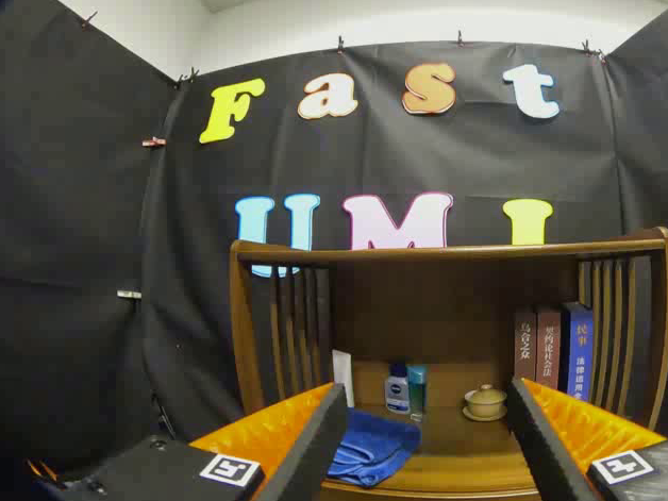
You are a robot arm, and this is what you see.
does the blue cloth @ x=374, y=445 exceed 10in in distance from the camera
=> yes
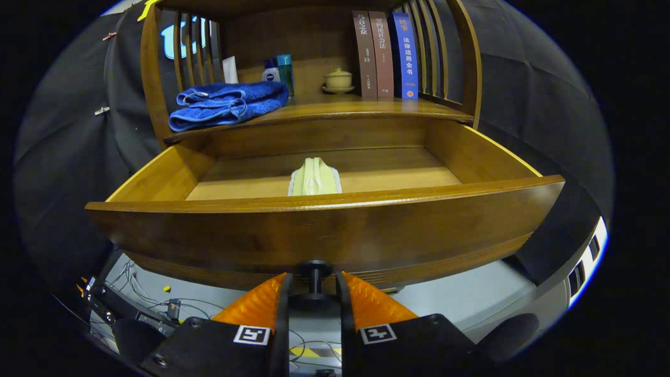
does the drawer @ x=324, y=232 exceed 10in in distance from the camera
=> no
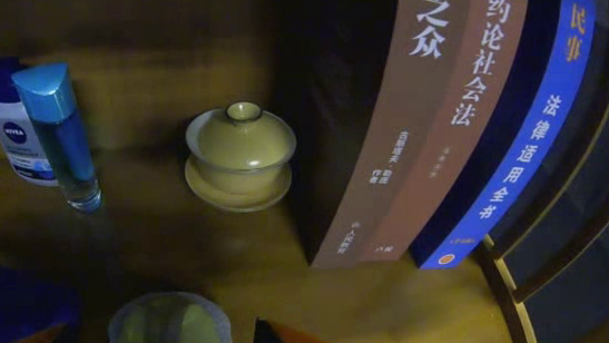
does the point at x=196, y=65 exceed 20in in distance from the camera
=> no
